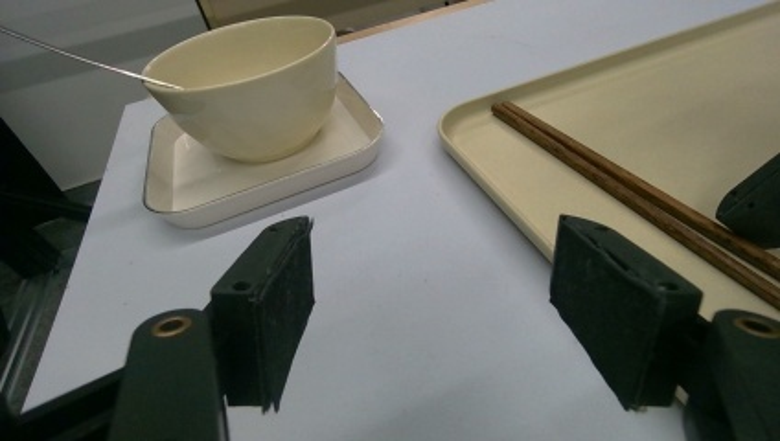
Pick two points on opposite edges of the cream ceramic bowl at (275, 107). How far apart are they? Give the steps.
Real span: about 10.5 cm
Edges: (148, 89), (333, 89)
Apparent span = 333 - 148 = 185 px
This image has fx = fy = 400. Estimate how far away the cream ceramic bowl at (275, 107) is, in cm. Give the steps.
Depth = focal length * real span / apparent span = 400 * 10.5 / 185 = 22.7 cm
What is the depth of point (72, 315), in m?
0.198
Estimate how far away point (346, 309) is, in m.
0.177
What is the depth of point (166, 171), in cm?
27.4
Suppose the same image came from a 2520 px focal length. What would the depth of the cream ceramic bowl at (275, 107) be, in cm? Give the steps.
Depth = focal length * real span / apparent span = 2520 * 10.5 / 185 = 143.0 cm
